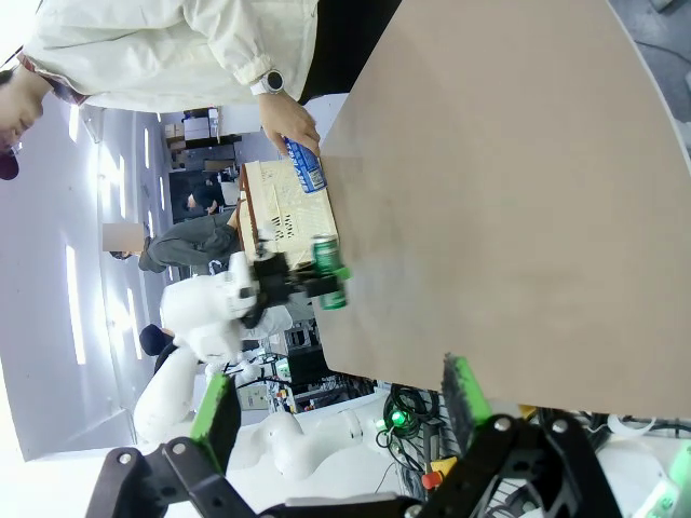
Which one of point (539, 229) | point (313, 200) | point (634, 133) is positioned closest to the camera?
point (634, 133)

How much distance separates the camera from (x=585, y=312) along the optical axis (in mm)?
325

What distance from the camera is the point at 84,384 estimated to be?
267.6cm

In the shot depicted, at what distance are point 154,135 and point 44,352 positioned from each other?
4097mm

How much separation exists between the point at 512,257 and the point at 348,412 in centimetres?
82.2

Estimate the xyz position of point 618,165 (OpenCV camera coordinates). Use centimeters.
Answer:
(23.4, -8.8, 26.5)

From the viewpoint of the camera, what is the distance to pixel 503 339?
1.468 feet

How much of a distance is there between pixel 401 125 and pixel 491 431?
571 millimetres

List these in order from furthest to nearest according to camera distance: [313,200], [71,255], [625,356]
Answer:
[71,255] → [313,200] → [625,356]

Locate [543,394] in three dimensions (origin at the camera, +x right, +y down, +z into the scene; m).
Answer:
(0.229, 0.146, 0.389)

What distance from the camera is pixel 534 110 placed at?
341mm

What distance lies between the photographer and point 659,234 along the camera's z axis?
0.238 metres

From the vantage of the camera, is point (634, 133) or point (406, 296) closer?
point (634, 133)

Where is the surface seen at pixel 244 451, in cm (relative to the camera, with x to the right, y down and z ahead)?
(-28.0, 50.9, 96.3)

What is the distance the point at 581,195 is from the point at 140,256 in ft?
7.401

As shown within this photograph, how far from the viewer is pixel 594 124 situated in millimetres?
278

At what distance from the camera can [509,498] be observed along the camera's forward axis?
594mm

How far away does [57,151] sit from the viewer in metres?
2.731

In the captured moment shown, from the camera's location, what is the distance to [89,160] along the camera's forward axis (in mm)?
3716

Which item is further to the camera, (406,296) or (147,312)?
(147,312)

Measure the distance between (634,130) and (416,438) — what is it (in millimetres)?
915

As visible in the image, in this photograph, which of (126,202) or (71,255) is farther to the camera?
(126,202)

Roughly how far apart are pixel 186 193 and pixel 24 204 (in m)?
3.358
